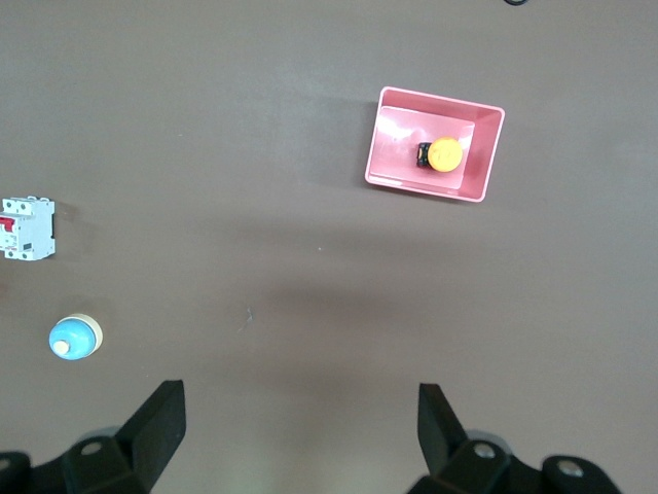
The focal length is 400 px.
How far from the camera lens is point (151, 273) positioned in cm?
55.8

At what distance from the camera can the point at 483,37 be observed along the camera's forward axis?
1.631ft

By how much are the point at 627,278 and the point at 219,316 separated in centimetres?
58.9

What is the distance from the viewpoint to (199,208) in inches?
21.24

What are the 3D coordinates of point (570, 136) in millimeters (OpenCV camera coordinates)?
(317, -149, 524)

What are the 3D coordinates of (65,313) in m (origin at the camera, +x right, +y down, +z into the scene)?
(-0.385, 0.094, 0.570)

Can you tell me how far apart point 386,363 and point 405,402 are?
0.073 m

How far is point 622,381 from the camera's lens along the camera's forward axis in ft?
1.967

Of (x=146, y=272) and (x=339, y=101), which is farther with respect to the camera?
(x=146, y=272)

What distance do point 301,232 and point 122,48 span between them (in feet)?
1.060

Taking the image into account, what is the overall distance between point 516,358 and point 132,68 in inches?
26.20

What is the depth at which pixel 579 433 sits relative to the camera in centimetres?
61.8

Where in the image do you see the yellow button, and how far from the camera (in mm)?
(443,154), 447 mm

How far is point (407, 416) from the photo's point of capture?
609 mm

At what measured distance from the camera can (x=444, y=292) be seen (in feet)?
1.862

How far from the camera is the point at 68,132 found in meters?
0.516

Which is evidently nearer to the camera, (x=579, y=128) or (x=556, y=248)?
(x=579, y=128)
